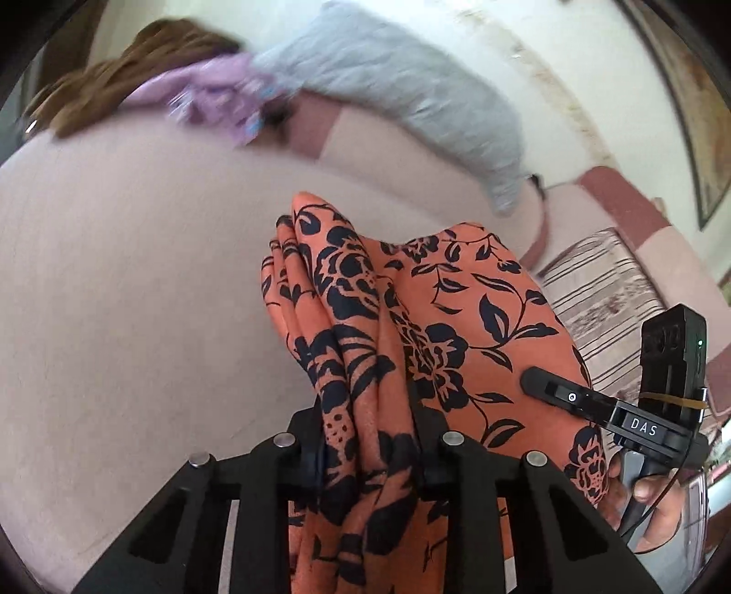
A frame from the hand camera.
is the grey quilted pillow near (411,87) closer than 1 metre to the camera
yes

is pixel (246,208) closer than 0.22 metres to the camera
no

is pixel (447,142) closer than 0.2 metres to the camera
no

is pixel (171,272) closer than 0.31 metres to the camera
yes

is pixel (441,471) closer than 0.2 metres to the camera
yes

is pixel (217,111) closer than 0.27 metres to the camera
no

